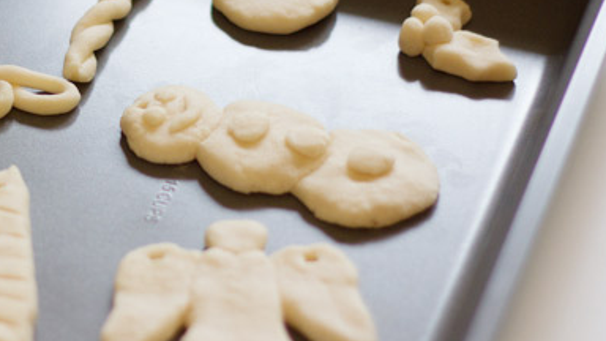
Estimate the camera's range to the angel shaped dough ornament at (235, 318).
Close to 25.6 inches.
